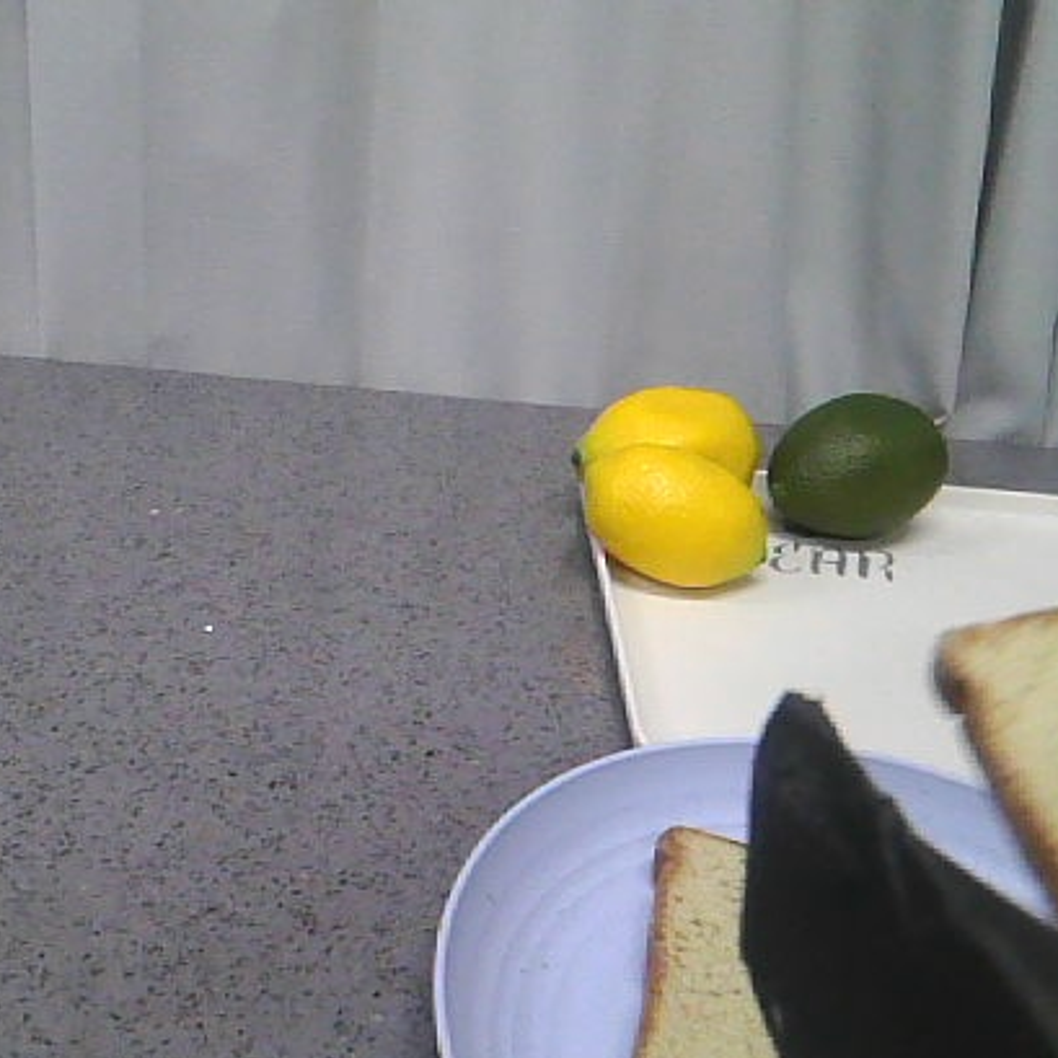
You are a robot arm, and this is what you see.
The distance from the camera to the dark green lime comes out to 22 inches.
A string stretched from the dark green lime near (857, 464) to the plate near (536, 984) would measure 13 inches.
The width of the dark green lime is 3 inches.
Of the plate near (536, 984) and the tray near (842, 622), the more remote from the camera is the tray.
